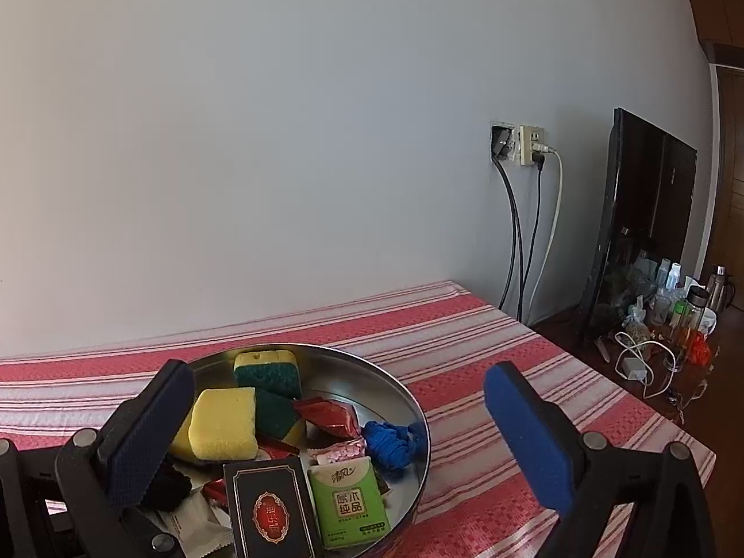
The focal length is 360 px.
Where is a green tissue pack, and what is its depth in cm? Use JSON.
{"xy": [345, 491], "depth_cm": 21.4}
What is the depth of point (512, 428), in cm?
8.7
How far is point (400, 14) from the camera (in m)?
0.469
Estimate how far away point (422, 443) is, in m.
0.249
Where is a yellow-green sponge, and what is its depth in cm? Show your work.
Location: (272, 372)
Edges: (234, 374), (299, 374)
Size in the image = 299 - 234 = 65 px
Physical size ≈ 6.5 cm
Depth = focal length · physical size / size in the image = 360 · 6.5 / 65 = 36.0 cm
